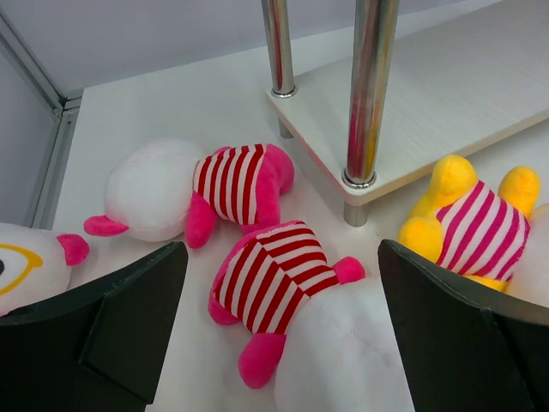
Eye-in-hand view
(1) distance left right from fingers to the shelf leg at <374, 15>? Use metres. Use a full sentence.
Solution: Taken left-right from the claw, the shelf leg at <374, 15> is located 0.051 metres to the right.
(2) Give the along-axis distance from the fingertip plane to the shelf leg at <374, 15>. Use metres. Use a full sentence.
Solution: The approach-axis offset between the TCP and the shelf leg at <374, 15> is 0.119 metres.
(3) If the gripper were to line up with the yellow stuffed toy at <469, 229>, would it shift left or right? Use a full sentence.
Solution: For alignment with the yellow stuffed toy at <469, 229>, the direction of travel is right.
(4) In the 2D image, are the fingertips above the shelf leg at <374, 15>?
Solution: No.
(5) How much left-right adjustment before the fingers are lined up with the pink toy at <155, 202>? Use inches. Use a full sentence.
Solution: The lateral move that lines the hand up with the pink toy at <155, 202> is 4.6 inches to the left.
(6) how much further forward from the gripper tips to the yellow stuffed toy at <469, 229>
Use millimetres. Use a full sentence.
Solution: To be level with the yellow stuffed toy at <469, 229>, the gripper must still advance 72 millimetres.
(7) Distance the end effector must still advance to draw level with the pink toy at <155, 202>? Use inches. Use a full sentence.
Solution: In the gripper's forward direction, the gap from the tips to the pink toy at <155, 202> measures 4.7 inches.
